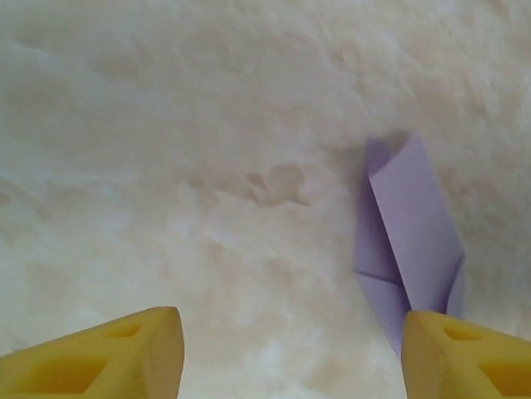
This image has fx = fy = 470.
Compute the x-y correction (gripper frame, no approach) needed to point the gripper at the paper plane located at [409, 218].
8.4 centimetres right; 11.0 centimetres down
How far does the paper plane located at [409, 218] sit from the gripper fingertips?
25.4 centimetres
